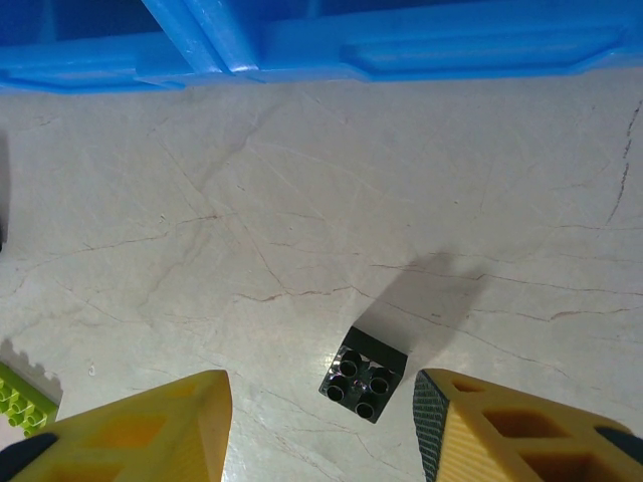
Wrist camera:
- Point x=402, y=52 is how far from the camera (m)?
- Its depth is about 0.117 m.
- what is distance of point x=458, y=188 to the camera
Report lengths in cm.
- It's roughly 17.2 cm from the lens.
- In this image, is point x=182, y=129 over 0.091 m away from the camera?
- Yes.
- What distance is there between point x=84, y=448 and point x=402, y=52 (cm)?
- Estimated: 12.2 cm.
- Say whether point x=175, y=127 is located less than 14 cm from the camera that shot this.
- No.
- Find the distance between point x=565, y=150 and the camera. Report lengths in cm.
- Maybe 15.6 cm.
